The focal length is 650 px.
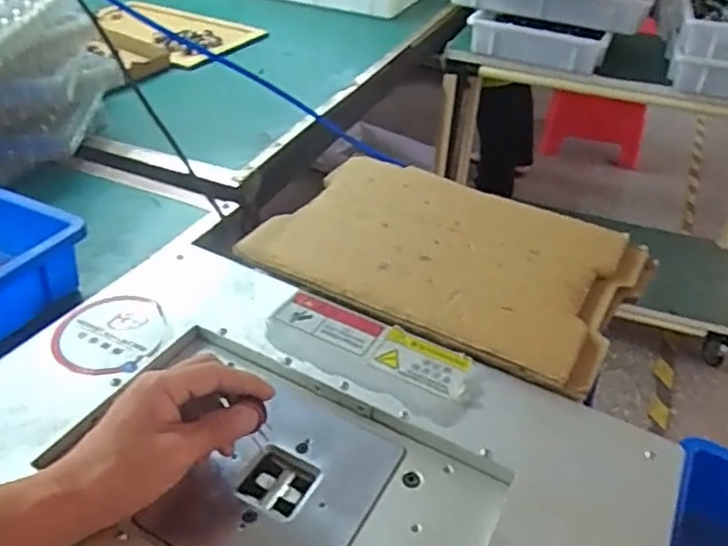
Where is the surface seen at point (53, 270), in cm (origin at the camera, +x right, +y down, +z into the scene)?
(-29.3, -0.4, 62.5)

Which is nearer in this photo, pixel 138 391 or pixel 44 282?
pixel 138 391

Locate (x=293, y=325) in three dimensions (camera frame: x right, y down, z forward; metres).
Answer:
(-0.063, 0.047, 0.600)

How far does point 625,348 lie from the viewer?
5.420 feet

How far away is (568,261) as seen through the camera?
2.123 ft

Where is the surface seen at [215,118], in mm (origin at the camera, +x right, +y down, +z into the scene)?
(-293, -305, 1276)

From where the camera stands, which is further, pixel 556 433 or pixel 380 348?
pixel 380 348

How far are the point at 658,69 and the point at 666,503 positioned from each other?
47.74 inches

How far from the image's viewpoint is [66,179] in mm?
836

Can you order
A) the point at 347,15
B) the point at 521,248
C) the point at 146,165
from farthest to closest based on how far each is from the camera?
the point at 347,15
the point at 146,165
the point at 521,248

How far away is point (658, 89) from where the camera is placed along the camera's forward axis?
130.0 centimetres

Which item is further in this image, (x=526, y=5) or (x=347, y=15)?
(x=347, y=15)

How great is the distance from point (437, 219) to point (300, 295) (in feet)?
0.609

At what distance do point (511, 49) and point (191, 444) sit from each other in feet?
3.861

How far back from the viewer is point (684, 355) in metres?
1.659

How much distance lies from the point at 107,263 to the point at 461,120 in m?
1.400

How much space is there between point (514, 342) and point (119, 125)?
0.860 meters

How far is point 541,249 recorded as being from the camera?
0.663 m

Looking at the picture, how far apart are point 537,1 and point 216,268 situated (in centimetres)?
99.3

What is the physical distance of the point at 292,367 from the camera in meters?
0.559

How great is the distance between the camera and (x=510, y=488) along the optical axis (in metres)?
0.478

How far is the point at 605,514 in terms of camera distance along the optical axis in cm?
45.6

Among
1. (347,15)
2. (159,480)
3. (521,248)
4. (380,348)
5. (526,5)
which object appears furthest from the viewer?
(347,15)
